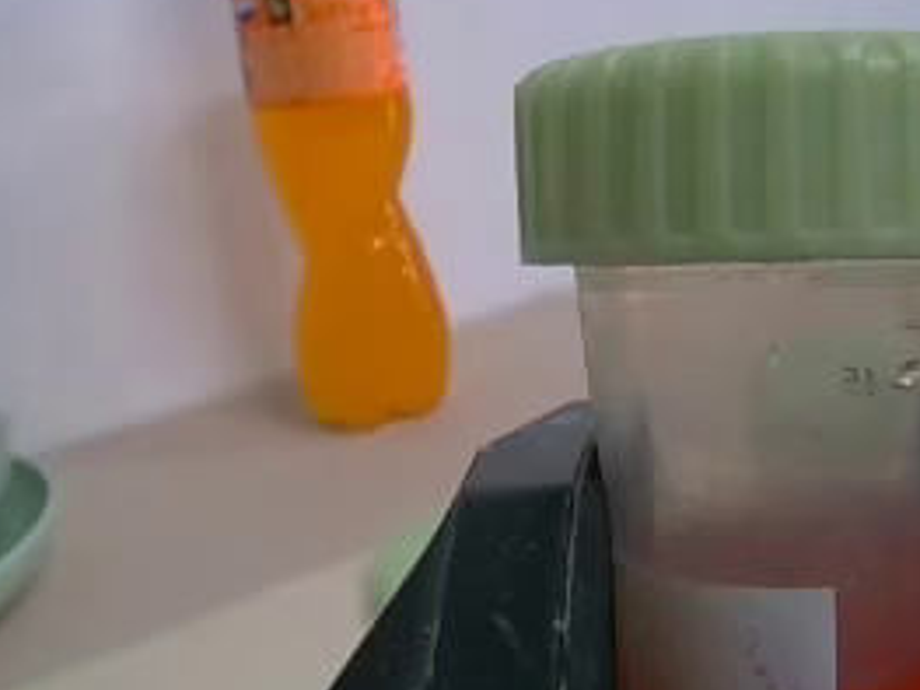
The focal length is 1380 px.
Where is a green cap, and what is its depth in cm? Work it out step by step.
Pixel: (774, 145)
Edges: (788, 33), (792, 260)
Span in the image = √((792 - 788)² + (260 - 33)²) = 227 px
Physical span ≈ 1.2 cm
Depth = focal length × physical span / span in the image = 1380 × 1.2 / 227 = 7.3 cm
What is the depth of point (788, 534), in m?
0.078
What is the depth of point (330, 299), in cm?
53.8
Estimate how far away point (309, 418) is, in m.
0.564
